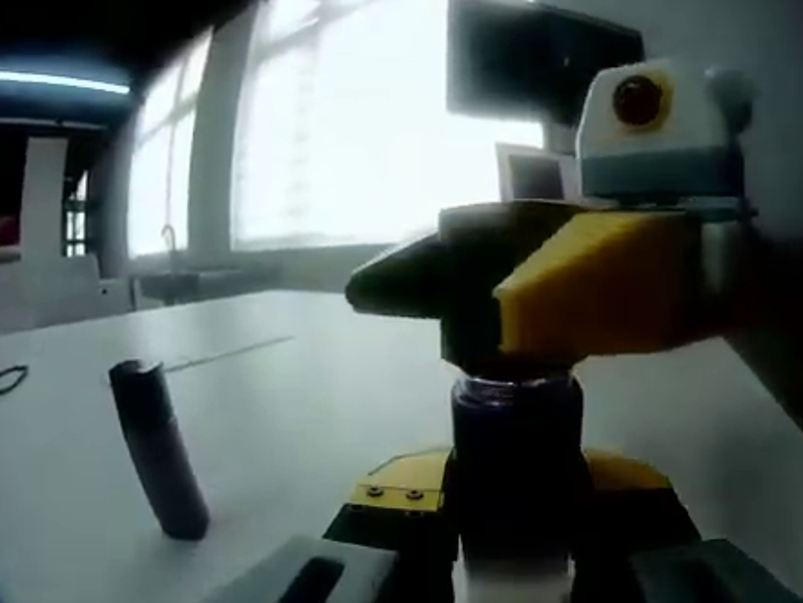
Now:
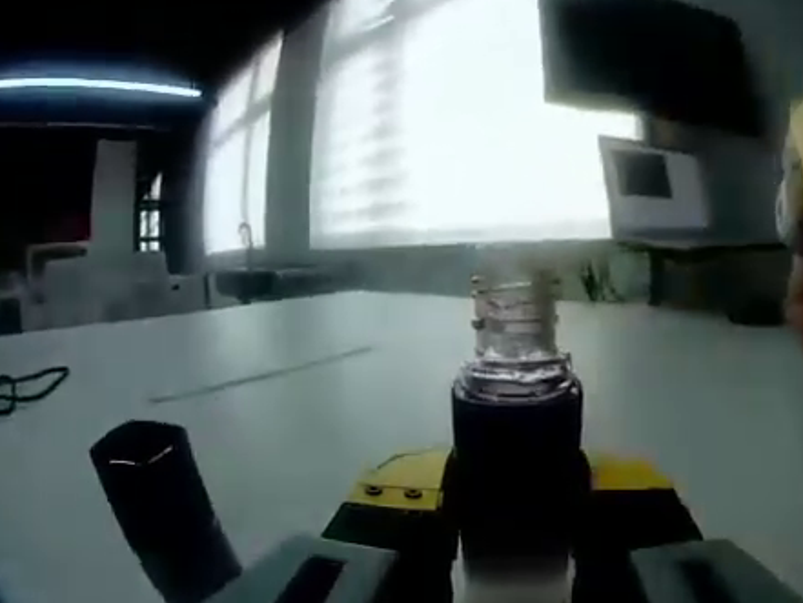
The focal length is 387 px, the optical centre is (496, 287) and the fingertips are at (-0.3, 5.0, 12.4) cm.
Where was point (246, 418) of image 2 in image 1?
[191, 415]
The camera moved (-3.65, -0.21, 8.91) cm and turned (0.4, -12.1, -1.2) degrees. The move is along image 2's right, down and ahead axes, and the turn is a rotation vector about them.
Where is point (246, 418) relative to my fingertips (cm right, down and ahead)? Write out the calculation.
Same point in image 1: (191, 415)
Lens distortion: too large to triangulate
Estimated depth ≈ 24.5 cm
Right of the camera ≈ -19.6 cm
Down from the camera ≈ 10.3 cm
From the fingertips = (right, down, depth) − fingertips = (-19.6, 10.3, 24.5) − (-0.3, 5.0, 12.4) = (-19.3, 5.3, 12.1) cm
Is that point where the fingertips would close? no
